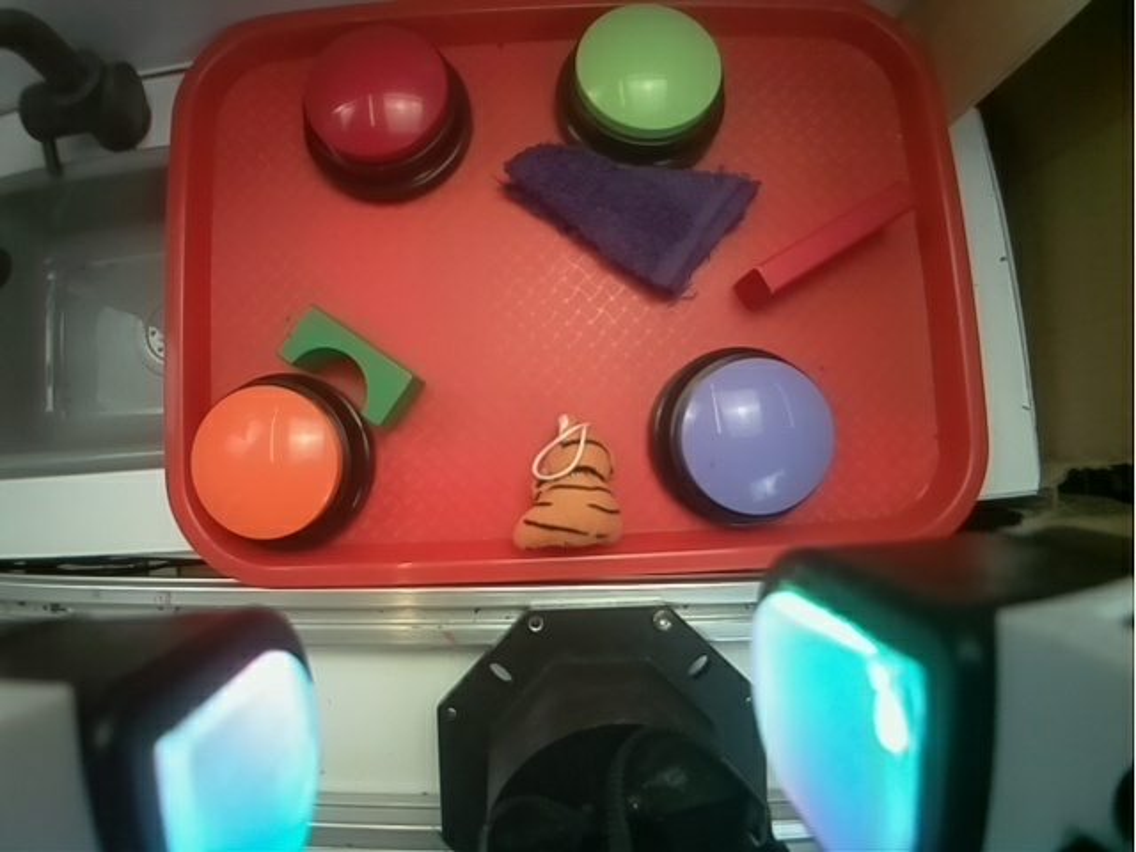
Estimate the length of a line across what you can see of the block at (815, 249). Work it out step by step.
Physical size ~ 10.5 cm
Edge pixels: (741, 298), (907, 189)
Size in the image = sqrt((907 - 741)**2 + (298 - 189)**2) = 199 px
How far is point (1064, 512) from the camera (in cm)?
29.5
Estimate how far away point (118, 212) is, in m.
0.31
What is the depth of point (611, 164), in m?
0.29
